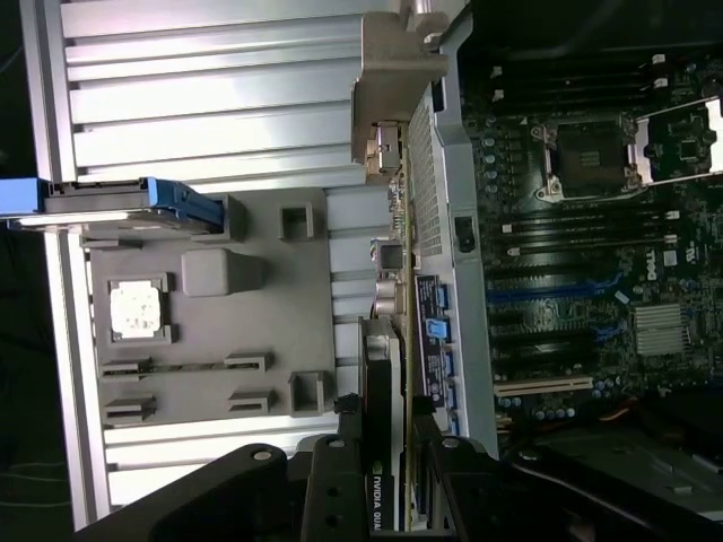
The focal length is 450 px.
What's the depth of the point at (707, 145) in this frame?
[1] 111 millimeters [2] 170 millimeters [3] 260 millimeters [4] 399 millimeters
4
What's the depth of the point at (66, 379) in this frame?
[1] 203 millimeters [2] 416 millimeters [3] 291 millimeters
2
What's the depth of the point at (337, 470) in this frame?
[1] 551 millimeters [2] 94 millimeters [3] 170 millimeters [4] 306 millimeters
2
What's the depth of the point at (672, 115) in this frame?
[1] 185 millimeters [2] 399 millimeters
2
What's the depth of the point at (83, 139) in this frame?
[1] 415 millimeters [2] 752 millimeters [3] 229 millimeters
1
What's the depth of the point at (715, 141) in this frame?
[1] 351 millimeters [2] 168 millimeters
1
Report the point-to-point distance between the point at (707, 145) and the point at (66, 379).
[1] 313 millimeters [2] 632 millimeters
2
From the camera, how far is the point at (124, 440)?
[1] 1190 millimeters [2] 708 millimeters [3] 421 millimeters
3
